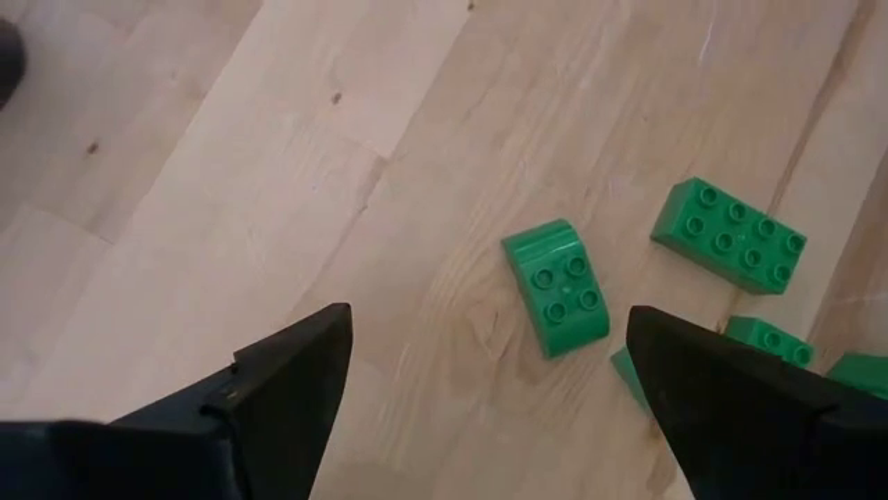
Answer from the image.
1. Before I do anything, I need to know how wide the eight-stud green block at pixel (x=729, y=238) is. Roughly is fine.
35 mm.
2. What is the true length of the eight-stud green block at pixel (x=729, y=238), not its size in pixels? Roughly is fine.
66 mm.
3. Can you tell how far the eight-stud green block at pixel (x=729, y=238) is from the camera? Roughly is fine.
215 mm.
4. How far away does the small four-stud block at pixel (x=557, y=286) sit from the point where this was shot? Roughly is fine.
207 mm.
